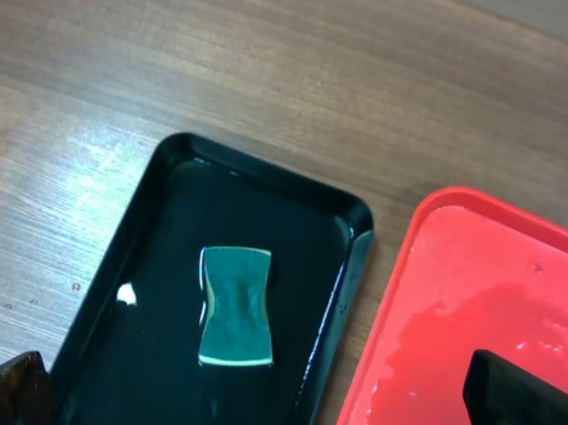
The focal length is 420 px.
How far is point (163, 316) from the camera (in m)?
0.342
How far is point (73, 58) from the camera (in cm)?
39.9
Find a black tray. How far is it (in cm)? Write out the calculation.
Pixel: (148, 403)
Edge pixels: (93, 283), (328, 369)
Size in pixels = sqrt((328 - 93)**2 + (369 - 283)**2) = 250 px
Physical size ~ 19.3 cm
Depth = focal length * physical size / size in pixels = 420 * 19.3 / 250 = 32.4 cm
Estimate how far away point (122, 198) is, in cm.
36.7
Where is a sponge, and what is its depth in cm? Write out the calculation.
Pixel: (237, 343)
Edge pixels: (235, 247), (235, 365)
Size in pixels = 365 - 247 = 118 px
Physical size ~ 8.9 cm
Depth = focal length * physical size / size in pixels = 420 * 8.9 / 118 = 31.7 cm
